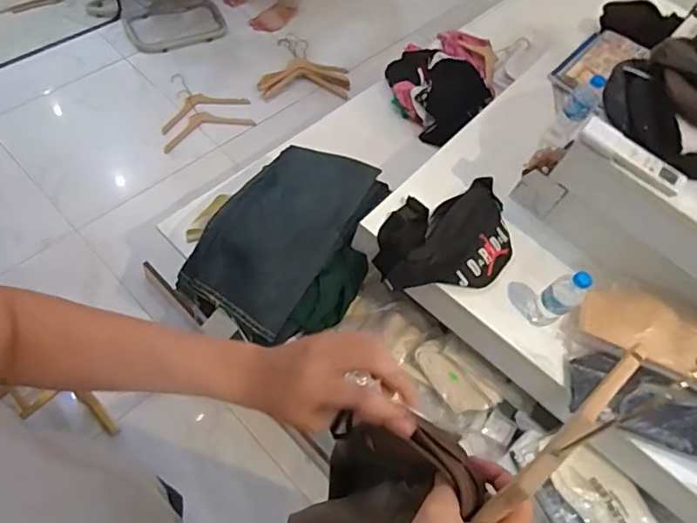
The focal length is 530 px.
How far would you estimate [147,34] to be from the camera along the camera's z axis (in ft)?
6.84

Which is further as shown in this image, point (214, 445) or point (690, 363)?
point (214, 445)

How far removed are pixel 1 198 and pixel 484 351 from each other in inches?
64.93

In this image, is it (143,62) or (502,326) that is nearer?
(502,326)

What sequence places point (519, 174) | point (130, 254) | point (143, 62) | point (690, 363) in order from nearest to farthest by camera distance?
point (690, 363)
point (519, 174)
point (130, 254)
point (143, 62)

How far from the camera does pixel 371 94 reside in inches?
68.77

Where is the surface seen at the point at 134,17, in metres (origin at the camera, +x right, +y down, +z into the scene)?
(-0.892, -1.016, 2.134)

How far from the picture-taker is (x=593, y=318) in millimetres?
1096

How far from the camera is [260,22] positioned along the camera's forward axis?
2353 millimetres

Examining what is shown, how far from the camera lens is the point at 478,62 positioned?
75.83 inches

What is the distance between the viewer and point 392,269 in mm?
1137

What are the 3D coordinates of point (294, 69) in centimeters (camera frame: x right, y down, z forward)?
(-22.4, -78.4, 214.3)

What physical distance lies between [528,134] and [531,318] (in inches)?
20.00

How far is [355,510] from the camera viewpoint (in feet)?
1.70

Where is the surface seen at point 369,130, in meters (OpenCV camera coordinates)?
(0.066, -0.420, 1.701)

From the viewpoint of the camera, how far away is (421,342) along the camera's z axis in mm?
1257

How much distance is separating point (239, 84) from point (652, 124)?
1489 mm

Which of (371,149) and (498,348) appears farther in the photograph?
(371,149)

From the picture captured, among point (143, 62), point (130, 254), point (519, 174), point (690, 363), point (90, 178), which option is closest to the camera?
point (690, 363)

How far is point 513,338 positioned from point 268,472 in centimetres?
69.5

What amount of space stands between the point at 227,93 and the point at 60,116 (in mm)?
623

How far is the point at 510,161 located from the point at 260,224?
61.7 cm

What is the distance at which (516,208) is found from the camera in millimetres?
1251
